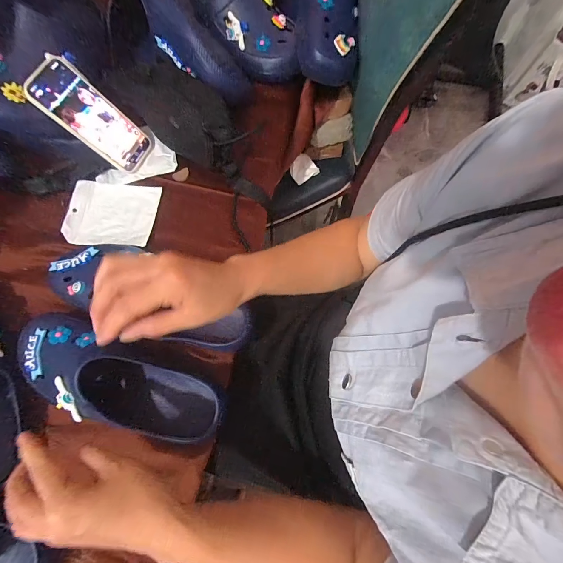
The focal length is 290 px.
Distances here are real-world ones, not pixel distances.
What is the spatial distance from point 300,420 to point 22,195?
58.1cm

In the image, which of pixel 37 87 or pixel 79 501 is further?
pixel 37 87

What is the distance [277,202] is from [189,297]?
496 millimetres

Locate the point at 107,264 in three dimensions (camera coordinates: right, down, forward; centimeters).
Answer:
(-14.8, -1.4, 24.8)

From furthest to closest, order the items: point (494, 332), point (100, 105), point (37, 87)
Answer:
point (100, 105) → point (37, 87) → point (494, 332)

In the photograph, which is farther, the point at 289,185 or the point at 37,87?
the point at 289,185

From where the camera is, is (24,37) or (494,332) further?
(24,37)

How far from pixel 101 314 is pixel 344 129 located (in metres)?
0.622

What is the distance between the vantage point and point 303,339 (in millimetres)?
468

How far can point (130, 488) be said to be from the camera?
25.3 centimetres

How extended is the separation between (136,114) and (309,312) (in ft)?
1.518

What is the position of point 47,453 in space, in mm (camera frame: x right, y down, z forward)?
(-207, 152, 252)

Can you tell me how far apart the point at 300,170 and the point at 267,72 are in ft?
0.678

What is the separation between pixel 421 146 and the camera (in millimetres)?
1310

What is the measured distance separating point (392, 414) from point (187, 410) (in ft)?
0.870

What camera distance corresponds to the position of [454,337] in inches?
6.42

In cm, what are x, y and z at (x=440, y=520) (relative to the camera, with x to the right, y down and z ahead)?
(9.9, 14.8, 17.5)

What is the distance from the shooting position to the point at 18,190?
48.6 centimetres

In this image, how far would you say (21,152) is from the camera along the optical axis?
47.1 cm

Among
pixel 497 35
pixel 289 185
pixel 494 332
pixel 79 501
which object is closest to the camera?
pixel 494 332

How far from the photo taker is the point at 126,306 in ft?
0.780

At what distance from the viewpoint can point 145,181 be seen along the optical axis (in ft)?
1.697

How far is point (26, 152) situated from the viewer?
0.475 m
